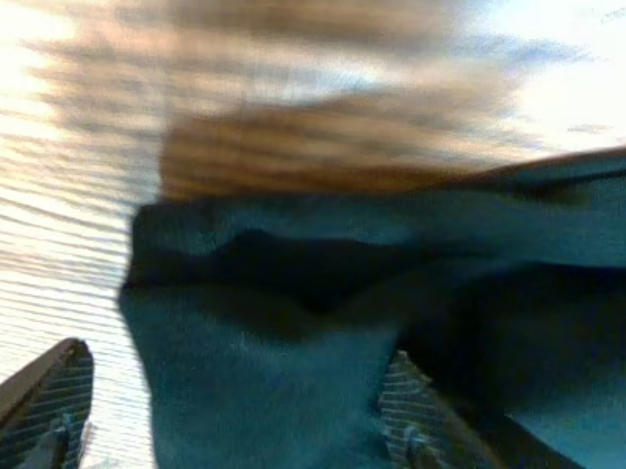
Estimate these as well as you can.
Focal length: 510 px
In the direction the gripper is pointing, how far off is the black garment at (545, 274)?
Around 1.4 cm.
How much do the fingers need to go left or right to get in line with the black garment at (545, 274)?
6.3 cm right.
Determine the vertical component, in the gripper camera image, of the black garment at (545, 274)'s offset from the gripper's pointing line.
1.1 cm up.
